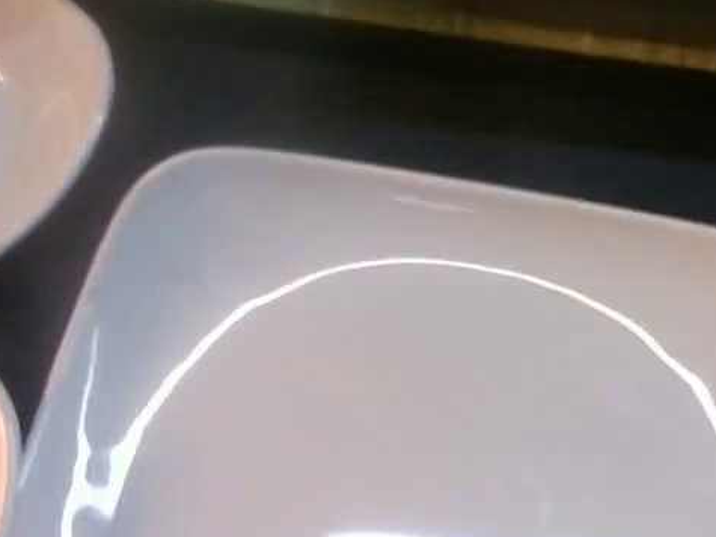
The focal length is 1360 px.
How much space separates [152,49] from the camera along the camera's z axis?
0.484 m

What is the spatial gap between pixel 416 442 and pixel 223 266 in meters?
0.084

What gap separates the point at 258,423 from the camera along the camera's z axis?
431 mm

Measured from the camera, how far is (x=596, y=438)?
42.0 cm

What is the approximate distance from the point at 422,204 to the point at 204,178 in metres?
0.069

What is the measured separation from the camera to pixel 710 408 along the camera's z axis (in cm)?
42.1

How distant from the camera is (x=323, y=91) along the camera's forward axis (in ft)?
1.561

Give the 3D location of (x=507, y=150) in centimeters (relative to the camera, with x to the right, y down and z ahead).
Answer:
(5.1, -4.1, 46.7)

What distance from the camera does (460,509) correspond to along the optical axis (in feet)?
1.358

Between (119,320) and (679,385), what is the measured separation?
0.571 ft

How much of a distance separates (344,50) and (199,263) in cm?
9.3

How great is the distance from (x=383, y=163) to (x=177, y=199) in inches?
2.68

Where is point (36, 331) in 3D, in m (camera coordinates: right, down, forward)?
(-0.096, 0.019, 0.441)

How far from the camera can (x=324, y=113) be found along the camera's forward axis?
0.472 m

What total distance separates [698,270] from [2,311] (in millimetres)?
217

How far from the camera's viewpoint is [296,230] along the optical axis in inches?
17.70

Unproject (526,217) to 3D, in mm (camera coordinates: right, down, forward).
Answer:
(54, -16, 444)

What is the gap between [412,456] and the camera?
0.422 metres
